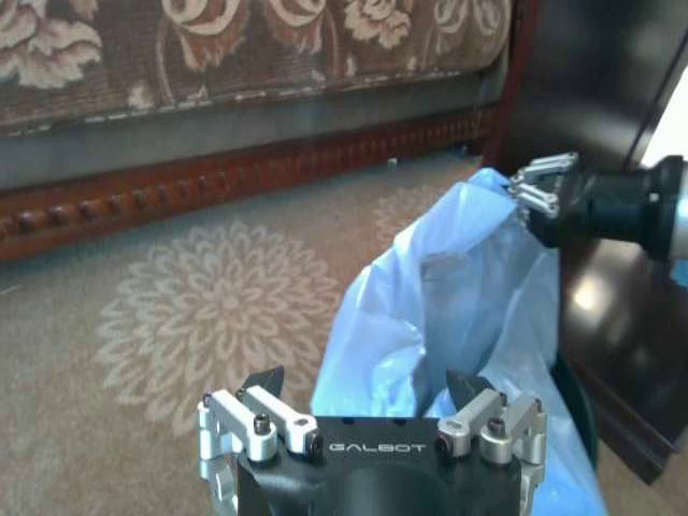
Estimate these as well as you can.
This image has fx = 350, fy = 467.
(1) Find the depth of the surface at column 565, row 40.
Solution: 56.8 cm
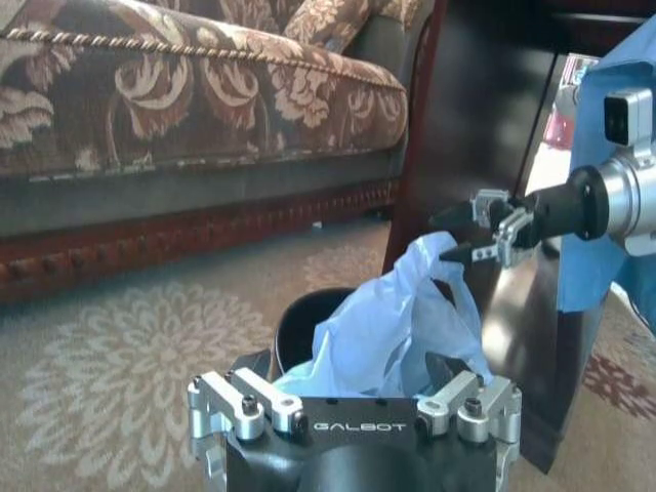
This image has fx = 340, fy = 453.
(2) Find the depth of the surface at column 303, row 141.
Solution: 86.7 cm
